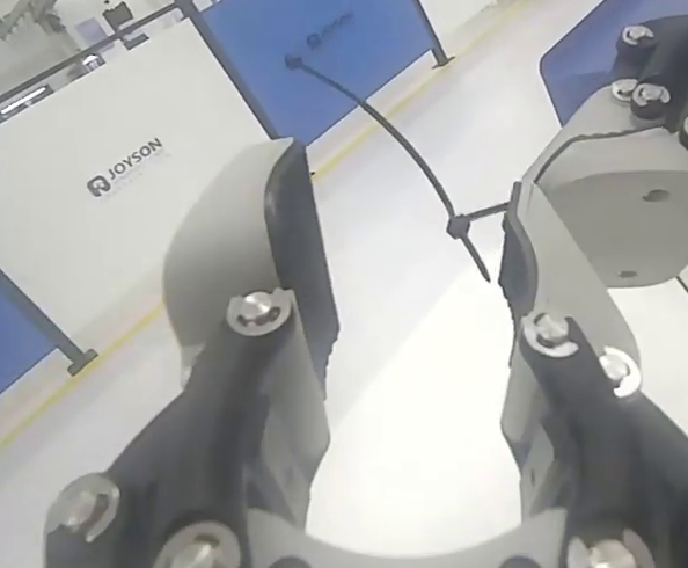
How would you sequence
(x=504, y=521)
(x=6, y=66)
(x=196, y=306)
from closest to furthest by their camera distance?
(x=196, y=306) → (x=504, y=521) → (x=6, y=66)

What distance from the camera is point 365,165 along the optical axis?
3.02 metres

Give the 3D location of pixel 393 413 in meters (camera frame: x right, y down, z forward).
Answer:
(0.043, 0.109, 0.492)

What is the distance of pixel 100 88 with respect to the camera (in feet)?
8.85

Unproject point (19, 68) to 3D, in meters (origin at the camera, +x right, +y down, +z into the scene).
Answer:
(-2.935, -1.923, 5.064)

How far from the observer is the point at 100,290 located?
114.25 inches

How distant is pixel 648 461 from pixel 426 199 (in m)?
2.27

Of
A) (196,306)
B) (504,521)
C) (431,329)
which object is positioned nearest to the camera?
(196,306)

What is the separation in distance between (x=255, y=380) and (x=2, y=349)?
3.03 metres

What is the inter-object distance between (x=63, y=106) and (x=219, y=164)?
2.610ft

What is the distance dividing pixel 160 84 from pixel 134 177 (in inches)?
19.47

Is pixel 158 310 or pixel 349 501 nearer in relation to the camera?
pixel 349 501

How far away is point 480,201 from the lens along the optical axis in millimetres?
2033

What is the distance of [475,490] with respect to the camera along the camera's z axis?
395mm

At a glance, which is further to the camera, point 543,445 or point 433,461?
point 433,461

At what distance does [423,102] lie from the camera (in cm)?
331.9

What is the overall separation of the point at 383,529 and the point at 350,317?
1.53 meters

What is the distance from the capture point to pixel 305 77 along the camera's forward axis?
10.658 ft

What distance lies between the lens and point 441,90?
330.4cm

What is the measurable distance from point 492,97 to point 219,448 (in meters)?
2.97

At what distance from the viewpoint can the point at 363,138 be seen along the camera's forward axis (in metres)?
3.38

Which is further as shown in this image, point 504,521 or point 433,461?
point 433,461

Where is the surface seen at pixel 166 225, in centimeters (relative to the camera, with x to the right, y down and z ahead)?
(-92.4, -31.0, 301.3)
